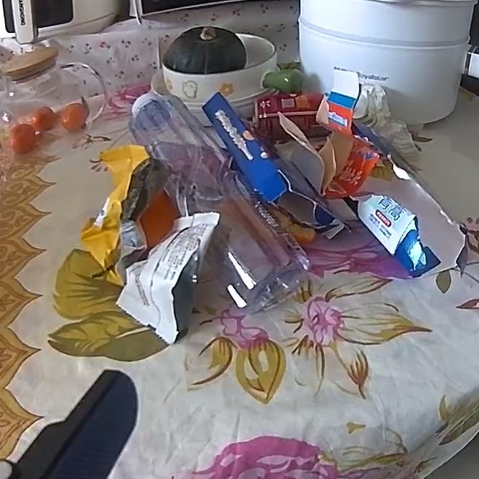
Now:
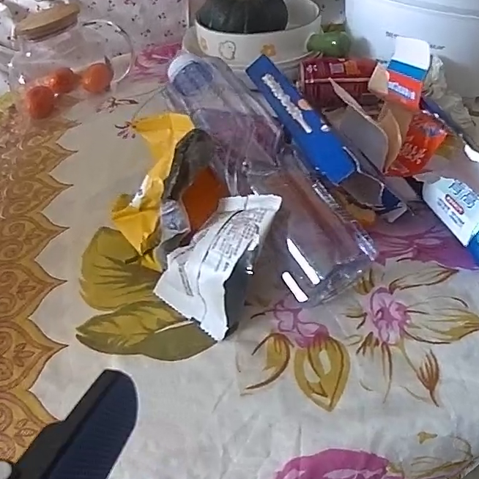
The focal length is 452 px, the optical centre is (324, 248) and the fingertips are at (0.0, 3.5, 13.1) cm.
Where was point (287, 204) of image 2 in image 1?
[228, 222]
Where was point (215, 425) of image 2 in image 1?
[164, 415]
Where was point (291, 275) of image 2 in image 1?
[233, 286]
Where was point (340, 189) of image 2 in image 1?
[280, 210]
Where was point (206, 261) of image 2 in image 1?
[157, 272]
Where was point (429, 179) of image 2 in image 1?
[363, 198]
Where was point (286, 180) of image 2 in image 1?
[230, 202]
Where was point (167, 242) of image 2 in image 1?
[126, 257]
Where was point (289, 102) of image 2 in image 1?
[236, 133]
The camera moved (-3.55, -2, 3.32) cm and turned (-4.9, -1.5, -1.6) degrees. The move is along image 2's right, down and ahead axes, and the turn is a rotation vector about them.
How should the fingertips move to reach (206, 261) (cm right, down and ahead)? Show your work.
In image 1: (157, 272)
Lens distortion: too large to triangulate
Depth by eye ≈ 26.1 cm
Right of the camera ≈ -7.0 cm
Down from the camera ≈ 0.8 cm
From the fingertips = (right, down, depth) - fingertips = (-7.0, 0.8, 26.1) - (0.0, 3.5, 13.1) = (-7.0, -2.7, 13.0) cm
Is that point where the fingertips would close? no
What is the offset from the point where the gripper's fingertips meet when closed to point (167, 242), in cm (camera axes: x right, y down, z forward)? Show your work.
In image 1: (126, 257)
Lens distortion: noticeable, but triangulation still works here
With the camera's turn undone = (126, 257) rotated by (4.9, 1.5, 1.6) degrees = (140, 213)
Disparity in y = 213 - 242 = -29 px
Pixels from centre = 213 - 248 = -35 px
Depth = (focal length * move down - pixels from centre * move ahead) / disparity = (452 * (-2) - (-35) * 3.32) / (-29) = (-904 - (-116.2)) / (-29) = -787.8 / (-29) = 27.2 cm
Right of the camera ≈ -9.9 cm
Down from the camera ≈ -0.4 cm
From the fingertips = (right, down, depth) - fingertips = (-9.9, -0.4, 27.2) - (0.0, 3.5, 13.1) = (-9.9, -3.9, 14.1) cm
Is that point where the fingertips would close? no
